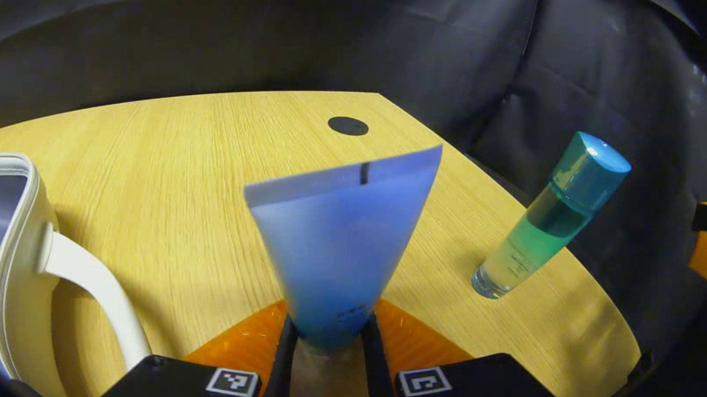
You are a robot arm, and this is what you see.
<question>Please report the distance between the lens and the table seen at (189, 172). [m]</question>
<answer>approximately 0.216 meters</answer>
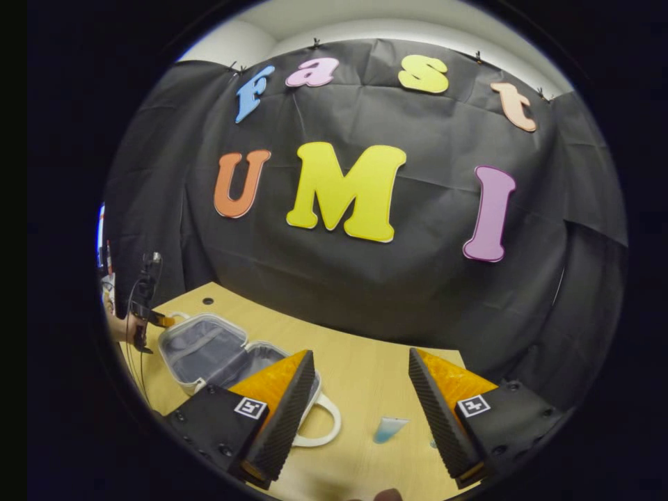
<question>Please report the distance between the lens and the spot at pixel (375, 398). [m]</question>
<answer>approximately 0.427 meters</answer>
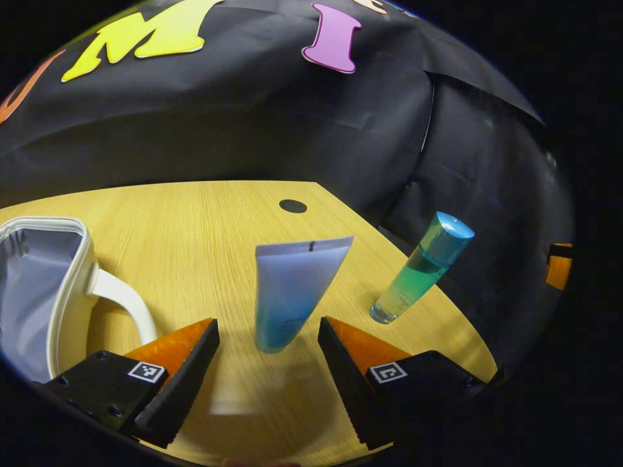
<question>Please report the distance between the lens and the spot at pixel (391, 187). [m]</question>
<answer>approximately 0.685 meters</answer>
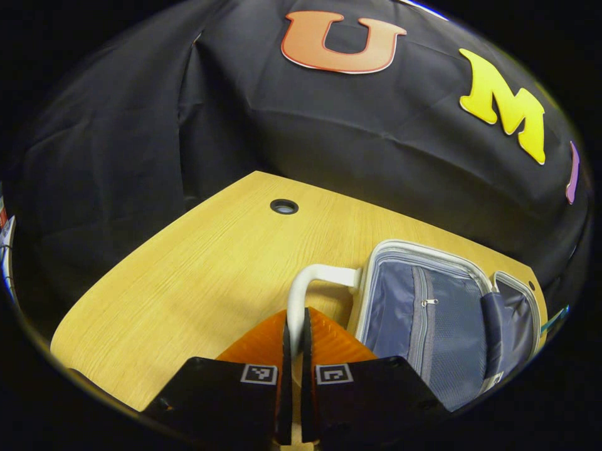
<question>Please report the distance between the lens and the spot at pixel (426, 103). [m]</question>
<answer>approximately 0.262 meters</answer>
